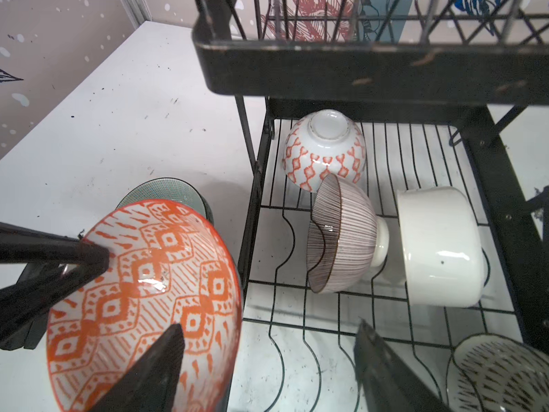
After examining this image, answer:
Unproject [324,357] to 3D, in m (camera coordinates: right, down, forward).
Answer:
(0.053, 0.150, 0.249)

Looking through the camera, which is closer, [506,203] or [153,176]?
[506,203]

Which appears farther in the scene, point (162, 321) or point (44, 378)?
point (44, 378)

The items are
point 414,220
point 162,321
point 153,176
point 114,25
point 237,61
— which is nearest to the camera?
point 237,61

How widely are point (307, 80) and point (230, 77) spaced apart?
2.8cm

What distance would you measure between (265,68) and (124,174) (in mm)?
376

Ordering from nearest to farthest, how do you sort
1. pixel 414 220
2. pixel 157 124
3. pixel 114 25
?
pixel 414 220, pixel 157 124, pixel 114 25

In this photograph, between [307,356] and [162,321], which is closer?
[162,321]

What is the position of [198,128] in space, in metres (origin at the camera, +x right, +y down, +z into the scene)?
(-0.135, -0.128, 0.404)

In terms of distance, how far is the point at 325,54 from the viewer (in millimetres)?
75

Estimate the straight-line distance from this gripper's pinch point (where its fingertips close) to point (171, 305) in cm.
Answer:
10.5

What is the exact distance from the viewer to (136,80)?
1.556ft

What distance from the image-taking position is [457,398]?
0.226 metres

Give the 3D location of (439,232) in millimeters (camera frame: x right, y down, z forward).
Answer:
(133, 20, 190)

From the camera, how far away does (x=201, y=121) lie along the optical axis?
41.1cm

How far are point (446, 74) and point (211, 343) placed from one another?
0.572 feet

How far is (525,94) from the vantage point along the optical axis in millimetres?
79

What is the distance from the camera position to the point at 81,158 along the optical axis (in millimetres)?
390

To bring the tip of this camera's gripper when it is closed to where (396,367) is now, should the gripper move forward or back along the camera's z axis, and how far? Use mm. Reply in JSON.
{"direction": "back", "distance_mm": 24}

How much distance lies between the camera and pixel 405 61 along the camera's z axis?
2.92 inches

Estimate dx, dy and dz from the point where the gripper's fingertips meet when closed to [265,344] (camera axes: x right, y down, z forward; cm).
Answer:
(-0.7, 9.4, 16.2)

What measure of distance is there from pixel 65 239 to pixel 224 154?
0.265 m

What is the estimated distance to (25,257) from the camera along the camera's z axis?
110 millimetres

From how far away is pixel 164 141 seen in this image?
0.395 m

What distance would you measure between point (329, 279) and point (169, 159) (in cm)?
31.1

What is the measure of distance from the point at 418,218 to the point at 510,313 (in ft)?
0.532

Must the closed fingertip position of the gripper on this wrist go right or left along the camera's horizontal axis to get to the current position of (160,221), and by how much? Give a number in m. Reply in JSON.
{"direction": "left", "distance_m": 0.071}
